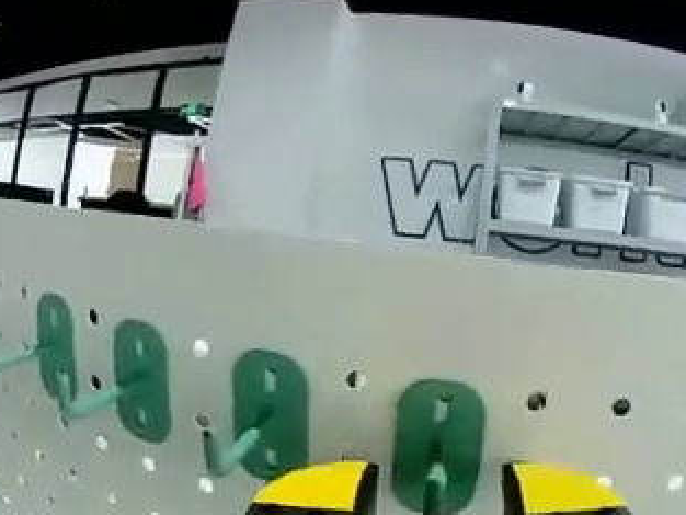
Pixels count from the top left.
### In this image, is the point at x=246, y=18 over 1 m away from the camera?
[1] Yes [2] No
[1]

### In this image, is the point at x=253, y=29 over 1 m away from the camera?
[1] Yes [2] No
[1]

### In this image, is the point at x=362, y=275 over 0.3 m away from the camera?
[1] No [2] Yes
[1]

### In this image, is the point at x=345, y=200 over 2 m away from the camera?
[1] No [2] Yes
[2]

